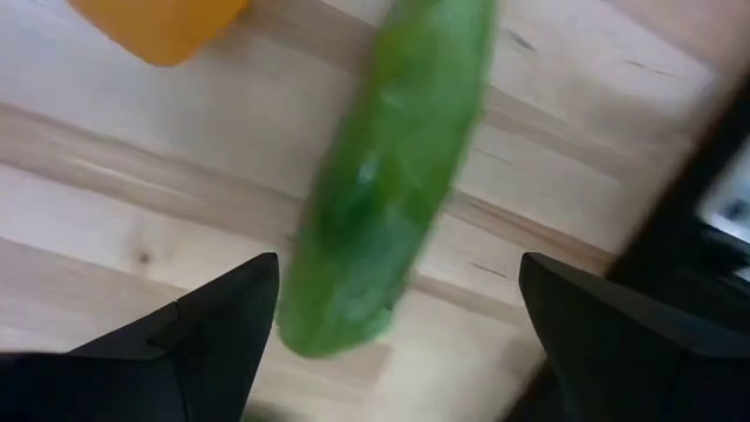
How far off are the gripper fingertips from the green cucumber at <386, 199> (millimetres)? 28 millimeters.
